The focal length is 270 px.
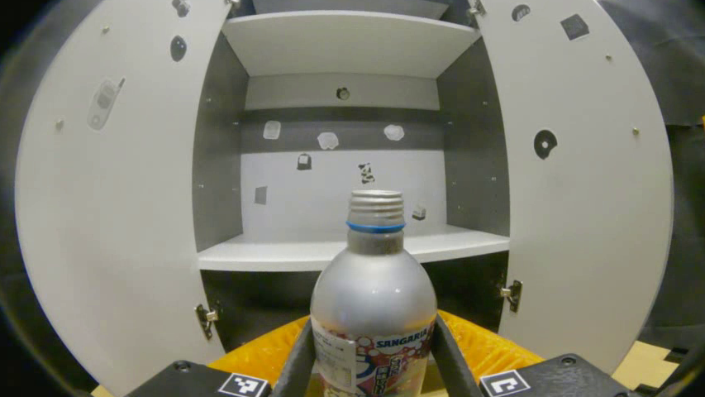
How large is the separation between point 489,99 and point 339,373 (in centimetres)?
46.4

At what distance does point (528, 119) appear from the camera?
284mm

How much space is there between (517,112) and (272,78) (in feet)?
1.752

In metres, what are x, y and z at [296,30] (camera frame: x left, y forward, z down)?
(0.111, 0.383, -0.346)

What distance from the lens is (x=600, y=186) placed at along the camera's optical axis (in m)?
0.176

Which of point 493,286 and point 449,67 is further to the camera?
point 449,67

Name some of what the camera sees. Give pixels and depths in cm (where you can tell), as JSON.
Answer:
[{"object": "open white cabinet", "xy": [345, 248]}, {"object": "silver bottle", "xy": [373, 302], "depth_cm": 9.3}]

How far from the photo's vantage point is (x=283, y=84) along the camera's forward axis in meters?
0.561

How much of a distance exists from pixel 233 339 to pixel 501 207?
0.502 meters

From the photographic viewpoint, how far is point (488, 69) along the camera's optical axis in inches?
14.15

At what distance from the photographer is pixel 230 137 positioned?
47.8cm

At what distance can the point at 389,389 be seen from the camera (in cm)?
9.1

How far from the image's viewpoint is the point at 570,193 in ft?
0.723

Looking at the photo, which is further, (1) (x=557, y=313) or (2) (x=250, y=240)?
(2) (x=250, y=240)

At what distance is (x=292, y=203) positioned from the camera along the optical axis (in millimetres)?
571

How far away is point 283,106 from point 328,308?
1.866ft

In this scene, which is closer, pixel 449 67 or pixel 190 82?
pixel 190 82

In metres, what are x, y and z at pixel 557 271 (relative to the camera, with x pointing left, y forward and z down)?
(-0.242, 0.234, 0.101)
